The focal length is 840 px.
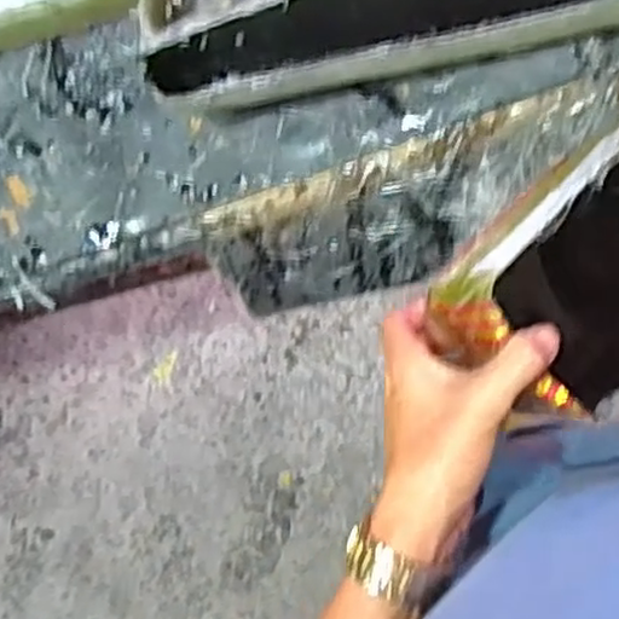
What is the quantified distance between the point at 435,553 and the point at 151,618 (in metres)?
1.258

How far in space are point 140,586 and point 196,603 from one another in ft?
0.327

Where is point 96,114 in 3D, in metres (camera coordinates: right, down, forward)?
(-0.151, -0.143, 0.638)

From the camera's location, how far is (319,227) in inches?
24.70

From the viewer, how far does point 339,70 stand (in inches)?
20.81

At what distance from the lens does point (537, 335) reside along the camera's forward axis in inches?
16.17

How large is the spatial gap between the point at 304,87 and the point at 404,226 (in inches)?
5.09

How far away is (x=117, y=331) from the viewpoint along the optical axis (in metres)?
1.456

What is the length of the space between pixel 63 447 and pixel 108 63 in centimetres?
100.6

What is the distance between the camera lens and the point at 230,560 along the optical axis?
4.875 ft

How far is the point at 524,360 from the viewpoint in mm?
399

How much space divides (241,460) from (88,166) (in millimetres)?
887

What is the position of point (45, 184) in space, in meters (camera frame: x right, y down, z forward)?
(-0.190, -0.094, 0.657)

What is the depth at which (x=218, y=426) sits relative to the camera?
4.768ft

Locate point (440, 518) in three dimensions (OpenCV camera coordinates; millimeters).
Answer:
(63, 97, 395)

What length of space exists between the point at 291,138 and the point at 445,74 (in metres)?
0.117

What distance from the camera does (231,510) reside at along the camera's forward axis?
1.461 m

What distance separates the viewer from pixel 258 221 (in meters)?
0.629
